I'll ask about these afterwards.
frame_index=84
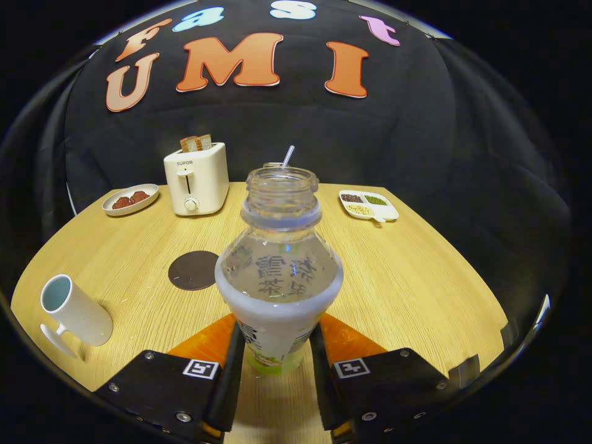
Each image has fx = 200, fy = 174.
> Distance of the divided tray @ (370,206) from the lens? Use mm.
That's 504 millimeters.
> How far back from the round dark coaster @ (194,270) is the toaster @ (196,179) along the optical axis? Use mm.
Estimated 109 millimeters.
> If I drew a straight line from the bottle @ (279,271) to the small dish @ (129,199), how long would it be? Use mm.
That's roughly 620 millimeters.
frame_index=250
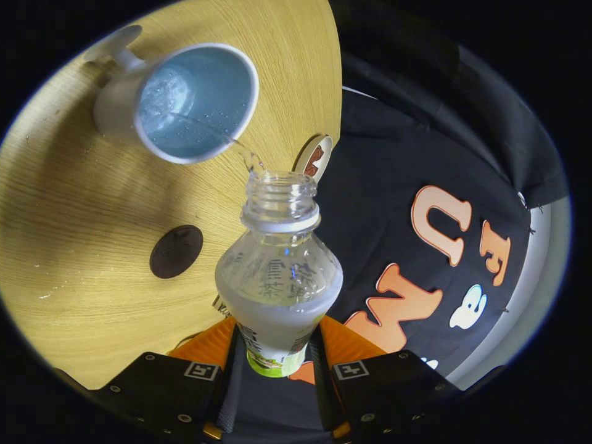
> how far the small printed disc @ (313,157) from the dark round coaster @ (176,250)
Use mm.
About 404 millimeters, straight-line.
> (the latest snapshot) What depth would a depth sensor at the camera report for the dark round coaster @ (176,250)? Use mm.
Maybe 256 millimeters.
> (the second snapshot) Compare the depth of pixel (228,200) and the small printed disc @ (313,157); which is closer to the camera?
Looks like pixel (228,200).
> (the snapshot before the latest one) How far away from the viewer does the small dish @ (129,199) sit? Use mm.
Depth: 451 millimeters.
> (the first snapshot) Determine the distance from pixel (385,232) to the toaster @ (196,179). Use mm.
Roughly 424 millimeters.
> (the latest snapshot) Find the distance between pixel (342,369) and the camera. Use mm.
Its depth is about 61 millimeters.
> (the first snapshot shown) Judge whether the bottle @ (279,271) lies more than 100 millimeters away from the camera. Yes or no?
No
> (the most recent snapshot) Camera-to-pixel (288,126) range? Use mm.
335 millimeters.
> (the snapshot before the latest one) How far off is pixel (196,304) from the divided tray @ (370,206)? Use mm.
Somewhere around 462 millimeters.
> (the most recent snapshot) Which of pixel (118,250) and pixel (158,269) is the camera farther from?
Pixel (158,269).
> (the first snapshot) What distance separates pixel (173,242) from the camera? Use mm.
That's 320 millimeters.
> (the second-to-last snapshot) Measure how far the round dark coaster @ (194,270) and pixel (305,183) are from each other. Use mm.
259 millimeters
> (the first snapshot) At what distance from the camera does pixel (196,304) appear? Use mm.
Roughly 207 millimeters from the viewpoint.
